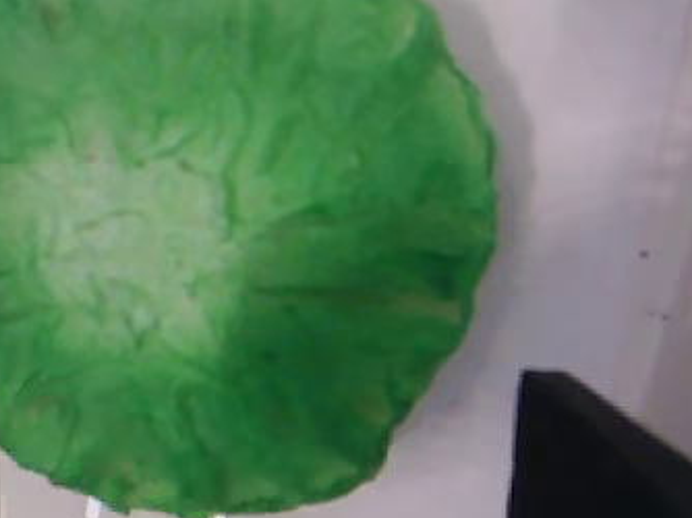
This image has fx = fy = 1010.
The green lettuce leaf near 177,154 sideways from the fingers: how far? Answer in cm.
Answer:
Left by 1.3 cm
How far does the arm still need to advance before the fingertips are even with the green lettuce leaf near 177,154? Answer in cm.
Answer:
About 7.3 cm
What vertical jog, in the gripper frame, puts the fingertips in line with the green lettuce leaf near 177,154? Answer in cm.
Answer:
Up by 1.3 cm
